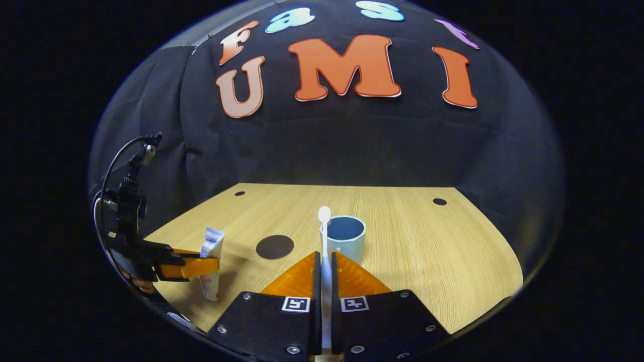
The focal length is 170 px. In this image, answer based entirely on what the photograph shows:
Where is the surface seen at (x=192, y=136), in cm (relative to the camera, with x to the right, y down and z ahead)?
(-73.8, -31.7, 65.4)

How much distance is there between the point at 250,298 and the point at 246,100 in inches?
29.36

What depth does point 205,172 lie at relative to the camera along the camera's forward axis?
2.474ft

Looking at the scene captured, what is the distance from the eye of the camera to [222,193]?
0.736 m

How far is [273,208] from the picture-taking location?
21.65 inches

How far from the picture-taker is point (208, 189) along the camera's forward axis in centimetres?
80.1

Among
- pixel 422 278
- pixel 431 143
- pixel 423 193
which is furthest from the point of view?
pixel 423 193

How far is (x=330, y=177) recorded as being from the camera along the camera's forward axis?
672mm

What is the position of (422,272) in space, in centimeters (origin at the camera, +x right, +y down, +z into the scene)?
(19.3, 19.1, 22.4)

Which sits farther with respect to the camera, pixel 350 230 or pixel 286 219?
pixel 286 219

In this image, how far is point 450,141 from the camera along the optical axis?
0.419m

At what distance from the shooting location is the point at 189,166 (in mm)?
712

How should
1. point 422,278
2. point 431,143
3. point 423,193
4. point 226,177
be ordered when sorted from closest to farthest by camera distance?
point 422,278
point 431,143
point 423,193
point 226,177

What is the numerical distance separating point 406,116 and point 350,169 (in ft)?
1.030

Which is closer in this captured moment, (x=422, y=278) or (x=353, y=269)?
(x=353, y=269)

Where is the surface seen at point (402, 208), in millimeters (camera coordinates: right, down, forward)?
(251, 83, 461)

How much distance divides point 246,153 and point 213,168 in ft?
0.844

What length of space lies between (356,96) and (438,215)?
0.499 metres

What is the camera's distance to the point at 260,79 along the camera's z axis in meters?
0.477

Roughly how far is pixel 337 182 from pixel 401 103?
0.434 metres

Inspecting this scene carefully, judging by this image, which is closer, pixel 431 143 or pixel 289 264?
pixel 289 264

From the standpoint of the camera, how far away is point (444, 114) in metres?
0.374

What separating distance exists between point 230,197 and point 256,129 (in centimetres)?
37.7
